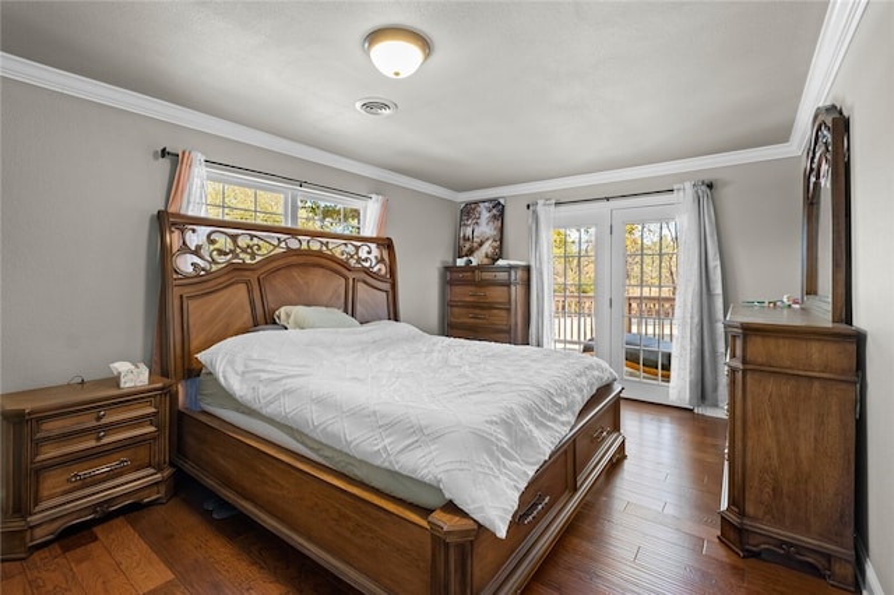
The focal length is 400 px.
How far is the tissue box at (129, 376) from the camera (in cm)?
225.6
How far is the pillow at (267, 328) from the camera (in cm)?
291.2
